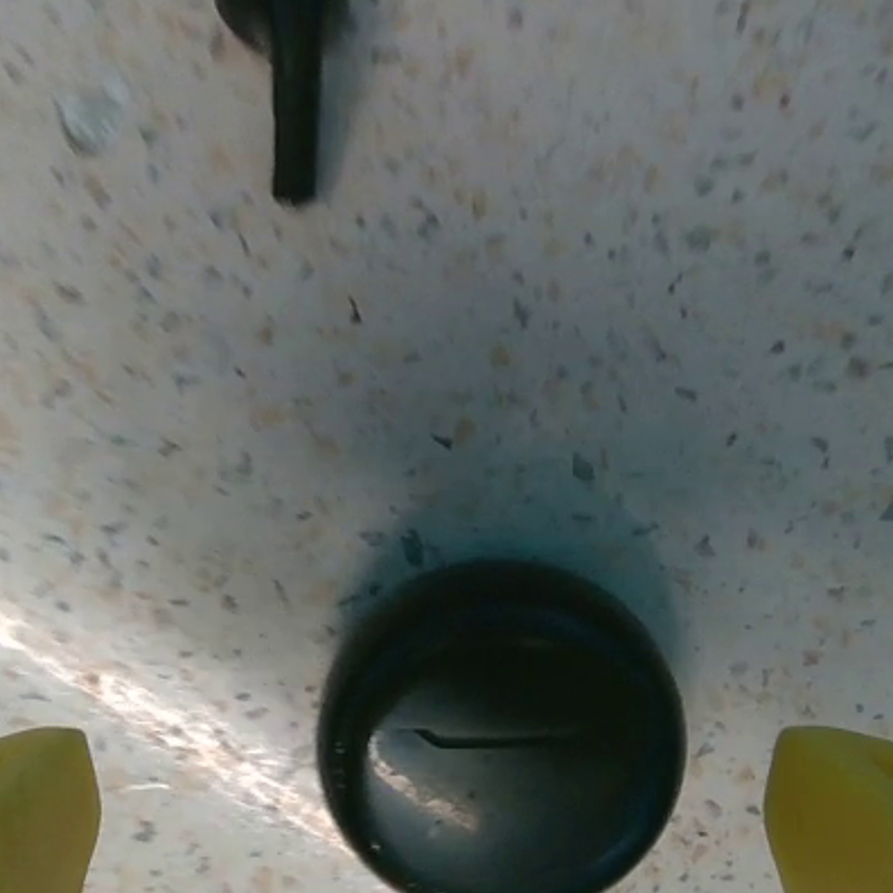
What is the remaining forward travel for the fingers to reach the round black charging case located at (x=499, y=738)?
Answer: 0.6in.
